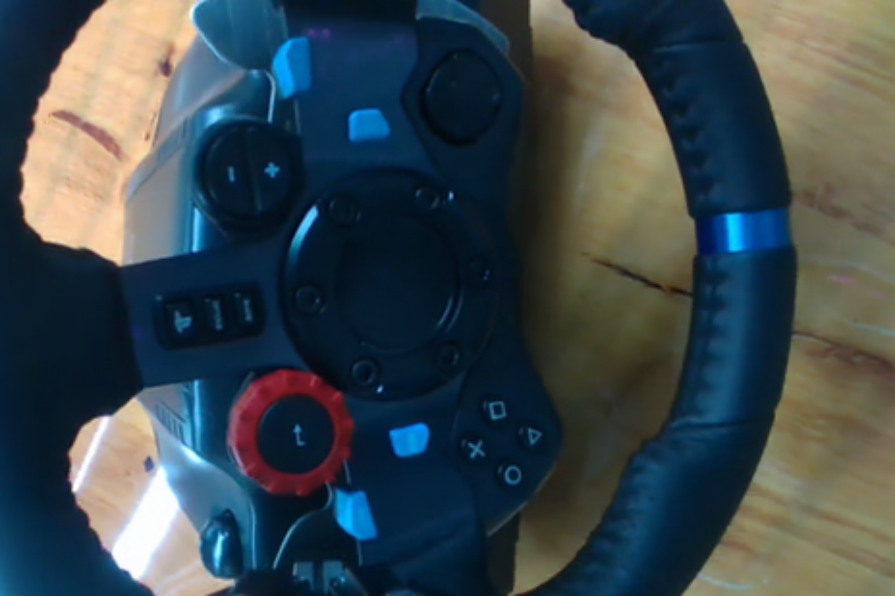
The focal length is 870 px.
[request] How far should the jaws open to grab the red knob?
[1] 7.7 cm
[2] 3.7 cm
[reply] [2]
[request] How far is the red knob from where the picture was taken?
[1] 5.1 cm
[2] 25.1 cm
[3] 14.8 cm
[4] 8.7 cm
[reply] [2]
